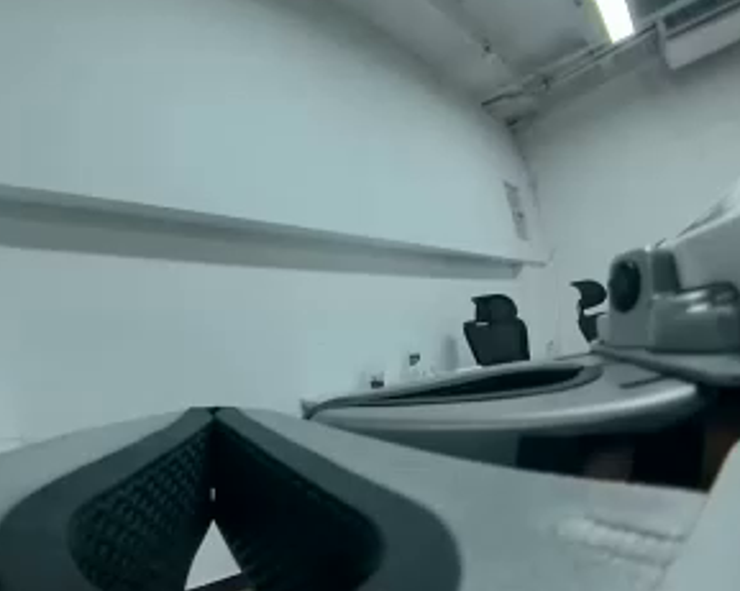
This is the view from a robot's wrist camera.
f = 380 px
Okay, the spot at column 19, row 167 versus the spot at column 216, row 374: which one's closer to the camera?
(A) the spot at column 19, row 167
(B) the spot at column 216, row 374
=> (A)
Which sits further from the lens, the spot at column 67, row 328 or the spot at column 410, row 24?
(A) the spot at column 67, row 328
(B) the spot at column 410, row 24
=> (B)
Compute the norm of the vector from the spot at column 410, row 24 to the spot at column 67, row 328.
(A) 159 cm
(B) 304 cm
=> (B)
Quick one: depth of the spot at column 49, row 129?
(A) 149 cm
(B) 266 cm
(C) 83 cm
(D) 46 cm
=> (C)
